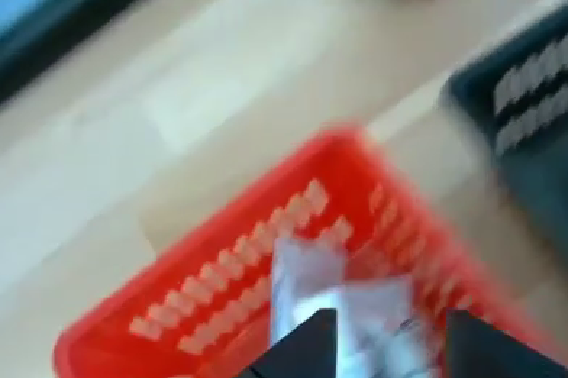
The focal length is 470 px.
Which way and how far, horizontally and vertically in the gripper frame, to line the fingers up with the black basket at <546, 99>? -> Go 58 mm right and 49 mm up.
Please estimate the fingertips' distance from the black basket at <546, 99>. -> I'd put it at 103 mm.
